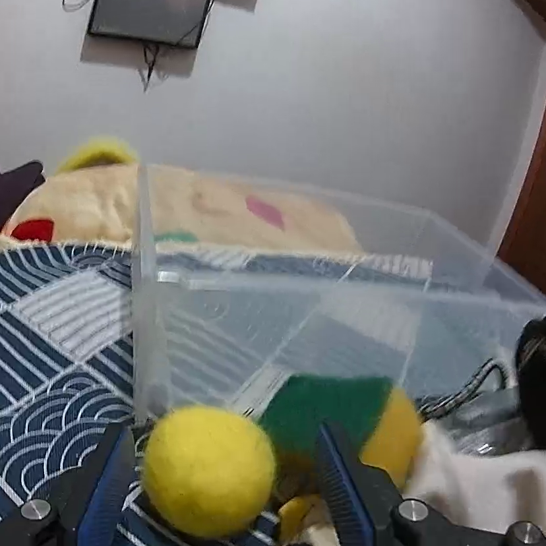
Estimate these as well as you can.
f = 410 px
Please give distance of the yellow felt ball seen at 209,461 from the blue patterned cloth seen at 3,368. 12.9 centimetres
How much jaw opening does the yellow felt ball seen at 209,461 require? 4.5 centimetres
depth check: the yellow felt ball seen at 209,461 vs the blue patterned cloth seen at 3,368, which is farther the blue patterned cloth
